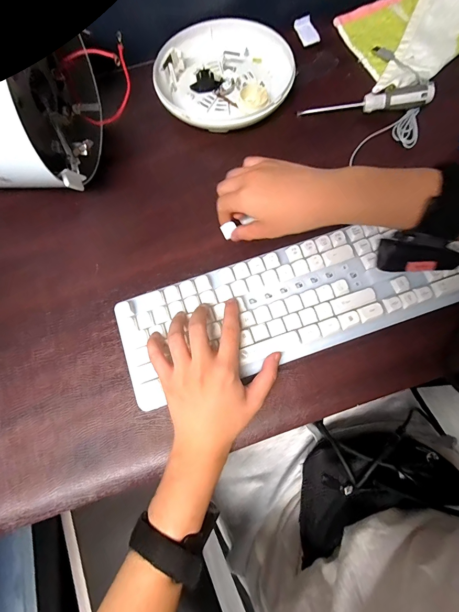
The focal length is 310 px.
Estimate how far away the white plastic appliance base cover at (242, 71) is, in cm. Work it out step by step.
Edge pixels: (152, 75), (296, 75)
Actual span ≈ 21.7 cm
Span in the image = 296 - 152 = 144 px
Depth = focal length × actual span / span in the image = 310 × 21.7 / 144 = 46.7 cm
